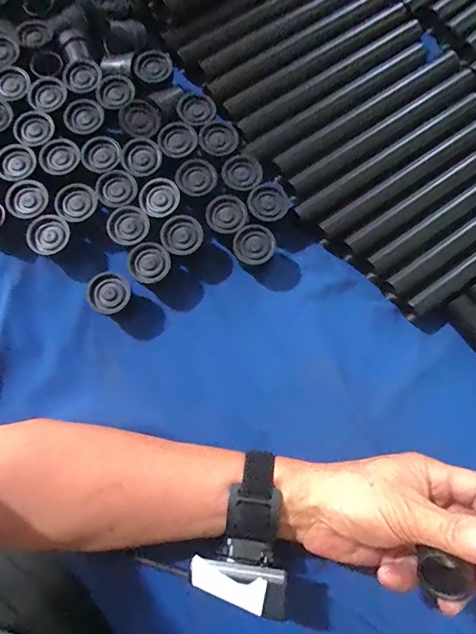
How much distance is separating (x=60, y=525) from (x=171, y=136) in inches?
12.53

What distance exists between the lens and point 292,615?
0.31 metres

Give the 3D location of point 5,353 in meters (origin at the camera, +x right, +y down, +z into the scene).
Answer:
(-0.200, 0.031, 0.353)

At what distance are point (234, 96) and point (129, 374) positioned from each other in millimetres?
275

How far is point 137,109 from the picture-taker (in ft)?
1.21

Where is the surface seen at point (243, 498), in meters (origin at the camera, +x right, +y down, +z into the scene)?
(0.004, 0.123, 0.276)

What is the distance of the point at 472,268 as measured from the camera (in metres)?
0.36

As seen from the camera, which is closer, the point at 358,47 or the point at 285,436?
the point at 285,436

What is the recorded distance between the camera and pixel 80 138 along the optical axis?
1.180 ft

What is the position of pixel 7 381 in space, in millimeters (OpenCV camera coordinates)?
(-195, 54, 346)

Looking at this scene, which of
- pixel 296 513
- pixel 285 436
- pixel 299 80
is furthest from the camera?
pixel 299 80

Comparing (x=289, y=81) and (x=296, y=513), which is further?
(x=289, y=81)

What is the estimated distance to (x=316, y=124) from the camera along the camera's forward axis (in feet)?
1.28

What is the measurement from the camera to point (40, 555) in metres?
0.39

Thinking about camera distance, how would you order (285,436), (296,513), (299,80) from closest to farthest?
(296,513) → (285,436) → (299,80)

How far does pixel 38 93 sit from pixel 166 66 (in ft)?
0.39

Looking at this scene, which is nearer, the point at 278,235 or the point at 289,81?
the point at 278,235

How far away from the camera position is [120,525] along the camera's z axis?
0.27 m

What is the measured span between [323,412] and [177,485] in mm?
137

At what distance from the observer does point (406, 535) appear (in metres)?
0.25

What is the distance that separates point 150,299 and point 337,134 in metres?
0.23

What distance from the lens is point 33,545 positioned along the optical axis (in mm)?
271

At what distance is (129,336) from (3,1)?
320mm
